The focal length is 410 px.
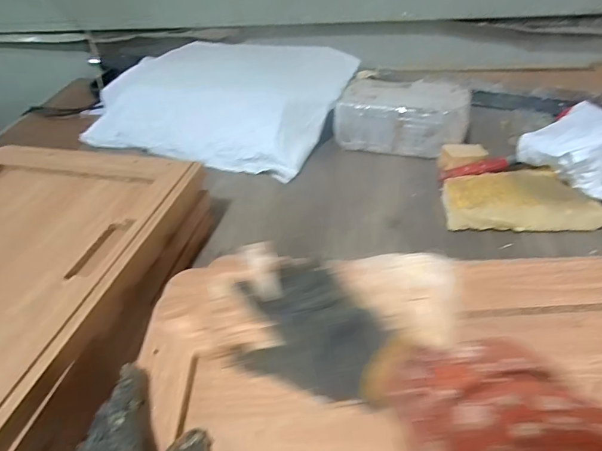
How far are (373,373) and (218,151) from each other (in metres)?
0.600

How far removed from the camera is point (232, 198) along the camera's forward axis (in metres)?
0.705

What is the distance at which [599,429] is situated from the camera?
21.0 cm

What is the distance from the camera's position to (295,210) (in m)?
0.689

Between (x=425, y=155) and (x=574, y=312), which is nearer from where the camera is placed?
(x=574, y=312)

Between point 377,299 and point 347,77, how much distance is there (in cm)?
58.5

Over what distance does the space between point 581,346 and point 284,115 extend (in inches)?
22.58

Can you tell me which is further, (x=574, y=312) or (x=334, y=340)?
(x=574, y=312)

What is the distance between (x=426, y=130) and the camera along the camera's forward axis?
71.3cm

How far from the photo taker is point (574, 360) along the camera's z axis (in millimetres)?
341

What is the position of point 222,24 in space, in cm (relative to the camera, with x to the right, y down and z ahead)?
(-20.7, -53.1, 107.7)

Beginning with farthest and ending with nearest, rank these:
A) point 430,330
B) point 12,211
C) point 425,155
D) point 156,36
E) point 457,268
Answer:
point 156,36 > point 425,155 > point 12,211 > point 457,268 > point 430,330

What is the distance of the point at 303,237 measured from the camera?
2.079 ft

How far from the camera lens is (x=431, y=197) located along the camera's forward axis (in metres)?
0.672

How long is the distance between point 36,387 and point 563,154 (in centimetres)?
69.1

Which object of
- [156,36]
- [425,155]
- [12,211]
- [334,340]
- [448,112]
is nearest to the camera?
[334,340]

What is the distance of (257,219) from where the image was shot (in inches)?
26.24

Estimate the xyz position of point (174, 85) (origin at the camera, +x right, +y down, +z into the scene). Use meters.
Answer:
(-0.266, -0.294, 0.854)

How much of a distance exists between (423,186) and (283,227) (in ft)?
0.826

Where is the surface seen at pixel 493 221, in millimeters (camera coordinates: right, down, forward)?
(280, -6, 594)

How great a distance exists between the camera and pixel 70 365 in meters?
0.400

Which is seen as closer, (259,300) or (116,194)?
(259,300)

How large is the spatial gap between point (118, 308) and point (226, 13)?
87.7 centimetres
